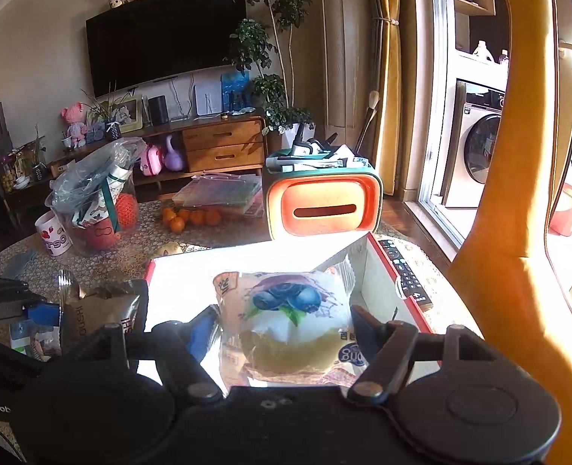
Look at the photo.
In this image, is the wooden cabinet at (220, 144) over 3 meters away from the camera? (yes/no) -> No
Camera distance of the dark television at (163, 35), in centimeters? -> ~140.2 centimeters
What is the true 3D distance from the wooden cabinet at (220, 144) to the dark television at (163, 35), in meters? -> ~0.913 meters
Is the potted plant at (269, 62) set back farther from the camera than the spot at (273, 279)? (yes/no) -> Yes
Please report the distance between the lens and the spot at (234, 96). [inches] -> ~70.0 inches
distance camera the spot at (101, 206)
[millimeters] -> ~484 millimeters
